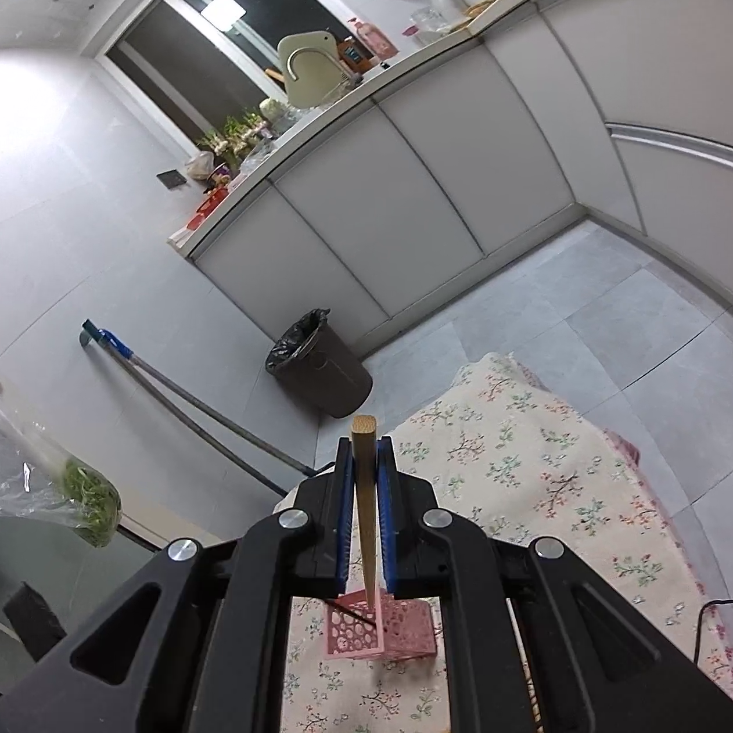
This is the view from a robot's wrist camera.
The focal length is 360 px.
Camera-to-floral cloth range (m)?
Approximately 0.412 metres
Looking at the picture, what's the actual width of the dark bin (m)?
Approximately 0.224 metres
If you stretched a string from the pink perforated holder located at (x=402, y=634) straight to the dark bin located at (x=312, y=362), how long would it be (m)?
Approximately 0.878 metres
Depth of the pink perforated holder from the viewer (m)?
Approximately 0.271 metres
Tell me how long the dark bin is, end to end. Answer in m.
Approximately 0.365 metres
